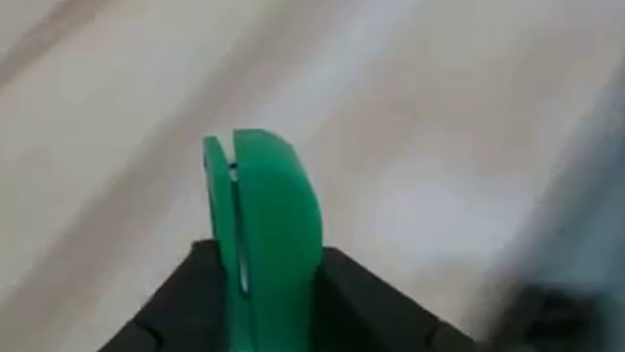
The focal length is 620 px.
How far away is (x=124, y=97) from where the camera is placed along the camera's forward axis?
6.97 inches

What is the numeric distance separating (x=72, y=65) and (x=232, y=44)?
0.055m

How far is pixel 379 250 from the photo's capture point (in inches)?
10.08

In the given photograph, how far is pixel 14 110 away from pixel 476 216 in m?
0.208

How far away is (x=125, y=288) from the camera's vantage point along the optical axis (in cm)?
18.5

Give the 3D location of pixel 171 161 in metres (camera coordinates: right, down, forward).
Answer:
(-0.045, -0.004, 0.190)

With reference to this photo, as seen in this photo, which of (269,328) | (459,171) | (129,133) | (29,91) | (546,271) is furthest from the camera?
(546,271)

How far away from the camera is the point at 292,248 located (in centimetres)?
9.3

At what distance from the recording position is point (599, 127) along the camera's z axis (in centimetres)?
35.2

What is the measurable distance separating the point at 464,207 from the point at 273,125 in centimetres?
11.3

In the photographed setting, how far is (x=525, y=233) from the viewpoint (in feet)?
1.049

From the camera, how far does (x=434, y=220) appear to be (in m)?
0.275

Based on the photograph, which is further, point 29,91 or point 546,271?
point 546,271

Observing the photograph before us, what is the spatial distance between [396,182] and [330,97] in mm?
50

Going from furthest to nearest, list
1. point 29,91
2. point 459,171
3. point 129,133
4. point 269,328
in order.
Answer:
point 459,171
point 129,133
point 29,91
point 269,328

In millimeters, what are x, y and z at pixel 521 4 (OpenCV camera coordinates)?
(93, -78, 296)

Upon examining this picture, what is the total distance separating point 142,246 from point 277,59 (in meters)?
0.079

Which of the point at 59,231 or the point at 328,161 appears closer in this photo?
the point at 59,231

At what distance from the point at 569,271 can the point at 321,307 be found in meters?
0.262

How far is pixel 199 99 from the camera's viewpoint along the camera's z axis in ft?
0.637

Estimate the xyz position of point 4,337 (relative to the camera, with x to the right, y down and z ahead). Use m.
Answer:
(-0.087, 0.046, 0.163)

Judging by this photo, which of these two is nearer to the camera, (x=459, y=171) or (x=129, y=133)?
(x=129, y=133)

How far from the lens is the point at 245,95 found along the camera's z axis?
20.5cm
